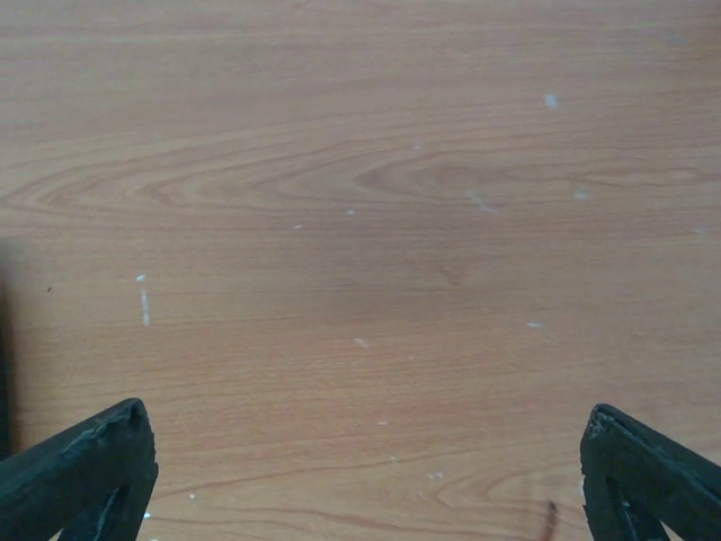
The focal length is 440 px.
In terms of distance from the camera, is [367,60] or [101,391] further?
[367,60]

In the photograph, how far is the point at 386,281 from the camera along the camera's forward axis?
0.889ft

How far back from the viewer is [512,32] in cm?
34.9

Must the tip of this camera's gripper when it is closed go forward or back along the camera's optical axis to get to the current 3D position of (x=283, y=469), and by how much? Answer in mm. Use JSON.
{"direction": "forward", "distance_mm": 136}

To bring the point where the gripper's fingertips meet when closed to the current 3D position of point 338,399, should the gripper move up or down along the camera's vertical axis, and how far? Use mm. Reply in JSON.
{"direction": "down", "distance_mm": 40}

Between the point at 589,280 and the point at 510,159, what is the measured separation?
9.6cm

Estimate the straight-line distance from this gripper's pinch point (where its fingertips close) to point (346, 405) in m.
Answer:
0.155

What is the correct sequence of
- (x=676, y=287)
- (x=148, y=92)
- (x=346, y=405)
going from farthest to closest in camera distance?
1. (x=148, y=92)
2. (x=676, y=287)
3. (x=346, y=405)

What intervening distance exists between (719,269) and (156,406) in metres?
0.348

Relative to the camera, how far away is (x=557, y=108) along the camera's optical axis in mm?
320

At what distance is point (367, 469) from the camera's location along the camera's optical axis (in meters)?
0.232

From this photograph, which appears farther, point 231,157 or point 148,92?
point 148,92

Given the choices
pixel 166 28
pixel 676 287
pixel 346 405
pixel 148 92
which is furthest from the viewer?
pixel 166 28

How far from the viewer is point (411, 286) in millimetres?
269

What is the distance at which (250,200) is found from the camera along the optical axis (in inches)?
11.50

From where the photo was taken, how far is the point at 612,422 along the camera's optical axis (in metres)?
0.084

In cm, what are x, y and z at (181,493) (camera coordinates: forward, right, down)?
(22.7, -9.3, 11.7)

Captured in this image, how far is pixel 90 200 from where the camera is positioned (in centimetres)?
29.2

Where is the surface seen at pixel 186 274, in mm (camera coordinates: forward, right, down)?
(273, -108, 4)

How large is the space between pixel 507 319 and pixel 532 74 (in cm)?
19.6

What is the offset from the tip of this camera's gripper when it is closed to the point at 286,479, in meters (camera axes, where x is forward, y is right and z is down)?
(0.134, -0.040, 0.078)

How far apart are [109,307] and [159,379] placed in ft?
0.186

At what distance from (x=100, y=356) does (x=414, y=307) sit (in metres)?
0.185

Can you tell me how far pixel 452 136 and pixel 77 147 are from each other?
0.265 meters

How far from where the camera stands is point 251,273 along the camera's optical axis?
0.273m

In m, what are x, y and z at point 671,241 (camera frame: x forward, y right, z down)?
(0.280, 0.200, -0.017)

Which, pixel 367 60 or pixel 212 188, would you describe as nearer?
pixel 212 188
